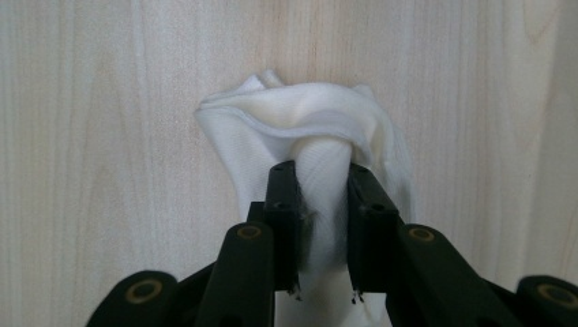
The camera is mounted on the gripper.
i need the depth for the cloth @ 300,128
8.8 cm

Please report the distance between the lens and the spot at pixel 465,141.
11.8 cm

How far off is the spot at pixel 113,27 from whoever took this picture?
11.3 cm

